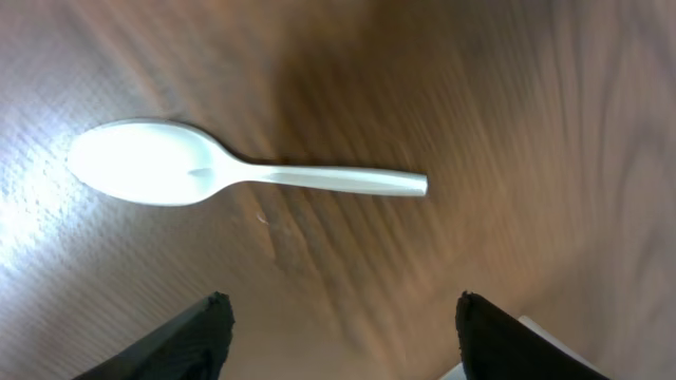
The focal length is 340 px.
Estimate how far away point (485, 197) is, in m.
0.220
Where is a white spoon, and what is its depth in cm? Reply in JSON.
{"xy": [151, 162], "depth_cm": 14.8}
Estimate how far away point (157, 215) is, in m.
0.161
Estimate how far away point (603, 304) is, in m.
0.310
